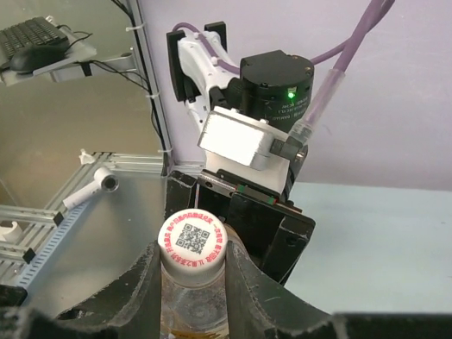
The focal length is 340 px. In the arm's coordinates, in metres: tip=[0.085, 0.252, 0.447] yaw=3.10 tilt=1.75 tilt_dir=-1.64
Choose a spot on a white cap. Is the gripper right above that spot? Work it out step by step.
White cap: at (191, 236)
Where the gripper would land: (204, 293)
Gap right in the picture ≈ -0.001 m
Gap up in the picture ≈ 0.001 m
Picture right, in the arm's axes = (cos(yaw), sin(yaw)) = (cos(3.10), sin(3.10)) = (-0.999, 0.042)
Picture up, in the arm's axes = (-sin(yaw), cos(yaw)) = (-0.042, -0.999)
Move = gap right × picture right + gap up × picture up = -0.001 × (-0.999, 0.042) + 0.001 × (-0.042, -0.999) = (0.001, -0.001) m
Goal = tip + move = (0.085, 0.252) + (0.001, -0.001) = (0.086, 0.251) m
Distance to move = √(0.001² + (-0.001)²) = 0.001 m
Lined up (within 0.02 m)? 0.001 < 0.02, so yes
